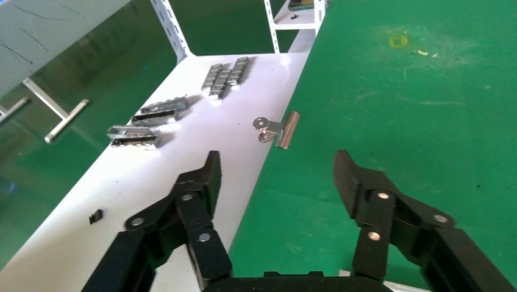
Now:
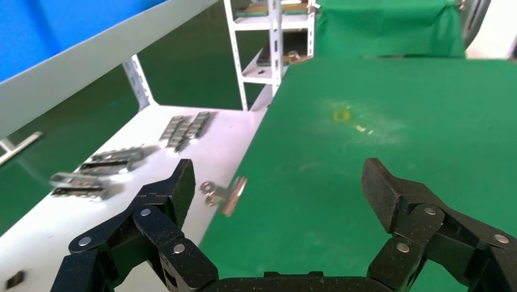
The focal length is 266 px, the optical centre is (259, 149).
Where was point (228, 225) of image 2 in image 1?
[285, 158]
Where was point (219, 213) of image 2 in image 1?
[274, 147]
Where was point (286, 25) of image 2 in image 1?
out of view
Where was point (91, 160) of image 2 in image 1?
[140, 113]
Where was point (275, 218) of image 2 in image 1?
[334, 148]
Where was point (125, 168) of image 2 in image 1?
[173, 118]
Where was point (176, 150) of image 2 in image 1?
[219, 97]
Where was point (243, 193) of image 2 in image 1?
[297, 127]
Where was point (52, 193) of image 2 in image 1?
[111, 144]
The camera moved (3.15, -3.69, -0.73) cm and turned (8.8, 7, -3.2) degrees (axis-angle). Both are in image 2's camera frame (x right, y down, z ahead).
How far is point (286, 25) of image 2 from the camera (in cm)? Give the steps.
Same point in image 1: out of view, so can't triangulate
Depth ≈ 127.6 cm
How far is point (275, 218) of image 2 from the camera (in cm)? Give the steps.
Same point in image 1: (334, 148)
Lens distortion: small
Without the rotation = (334, 148) rotated by (-8.8, -7, 3.2) degrees = (299, 192)
Disparity in y = 192 - 218 = -26 px
Pixels from centre = 192 - 149 = 43 px
Depth = (focal length × move down - pixels from centre × move ahead) / disparity = (266 × (-3.69) - 43 × (-0.73)) / (-26) = (-981.54 - (-31.39)) / (-26) = -950.15 / (-26) = 36.5 cm
